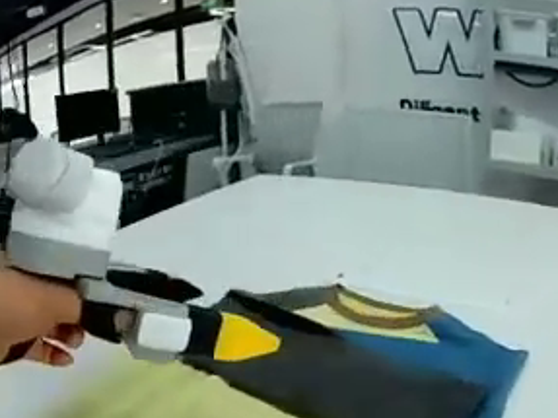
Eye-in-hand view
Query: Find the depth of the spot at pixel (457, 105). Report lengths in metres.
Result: The camera is separated from the spot at pixel (457, 105) by 2.394 metres.
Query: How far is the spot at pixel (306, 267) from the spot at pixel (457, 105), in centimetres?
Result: Measured point to point, the spot at pixel (306, 267) and the spot at pixel (457, 105) are 225.9 centimetres apart.
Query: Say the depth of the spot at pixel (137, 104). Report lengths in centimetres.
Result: From the lens, the spot at pixel (137, 104) is about 382.7 centimetres away.
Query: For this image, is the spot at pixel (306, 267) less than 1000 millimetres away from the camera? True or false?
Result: true
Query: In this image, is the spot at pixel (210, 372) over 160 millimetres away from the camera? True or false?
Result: true
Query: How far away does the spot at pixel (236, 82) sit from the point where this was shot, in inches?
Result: The spot at pixel (236, 82) sits 102.3 inches from the camera.
